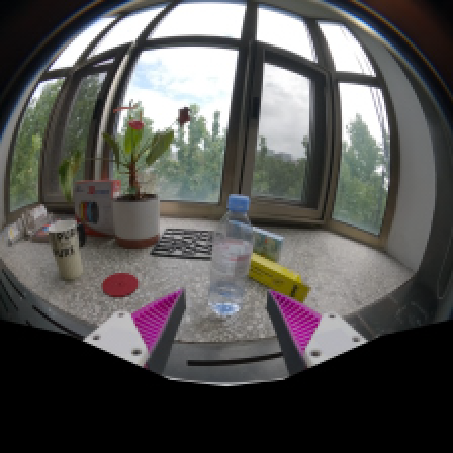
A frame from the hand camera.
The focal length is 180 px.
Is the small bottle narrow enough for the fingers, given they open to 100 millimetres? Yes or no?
yes
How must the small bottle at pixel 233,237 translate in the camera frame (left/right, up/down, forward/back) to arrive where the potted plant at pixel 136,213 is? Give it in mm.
277 left, 54 up, 223 forward
